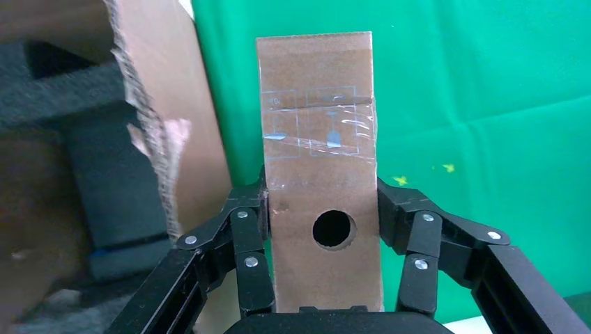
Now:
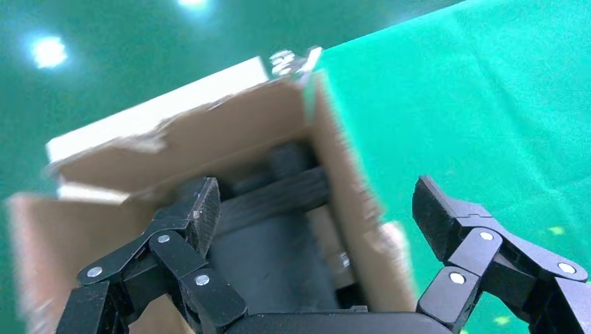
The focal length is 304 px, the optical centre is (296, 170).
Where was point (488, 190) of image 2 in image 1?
[389, 112]
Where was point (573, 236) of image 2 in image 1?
[463, 177]
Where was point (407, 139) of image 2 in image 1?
[306, 33]
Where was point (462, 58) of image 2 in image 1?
out of view
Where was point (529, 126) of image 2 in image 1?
[457, 41]
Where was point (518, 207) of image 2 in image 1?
[417, 136]
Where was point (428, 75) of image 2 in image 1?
out of view
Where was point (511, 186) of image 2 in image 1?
[416, 111]
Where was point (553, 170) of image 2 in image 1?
[467, 100]
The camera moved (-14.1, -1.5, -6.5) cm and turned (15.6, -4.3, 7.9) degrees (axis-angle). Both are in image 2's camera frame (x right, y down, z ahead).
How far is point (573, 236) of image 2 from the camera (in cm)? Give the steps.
Match in image 1: (463, 177)
Lens distortion: small
Without the rotation = (463, 177) rotated by (-15.6, 4.3, -7.9) degrees = (506, 237)
Parallax in x = 506 - 573 = -67 px
Pixels from centre = 506 - 296 = 210 px
Depth = (focal length · move right - pixels from centre · move ahead) / parallax = (304 · (-14.1) - 210 · (-6.5)) / (-67) = (-4286.4 - (-1365)) / (-67) = -2921.4 / (-67) = 43.6 cm
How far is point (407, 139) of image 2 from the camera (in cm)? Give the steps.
Match in image 1: (306, 33)
Lens distortion: small
Without the rotation = (306, 33) rotated by (-15.6, 4.3, -7.9) degrees = (315, 122)
Parallax in x = 315 - 407 = -92 px
Pixels from centre = 315 - 296 = 19 px
Depth = (focal length · move right - pixels from centre · move ahead) / parallax = (304 · (-14.1) - 19 · (-6.5)) / (-92) = (-4286.4 - (-123.5)) / (-92) = -4162.9 / (-92) = 45.2 cm
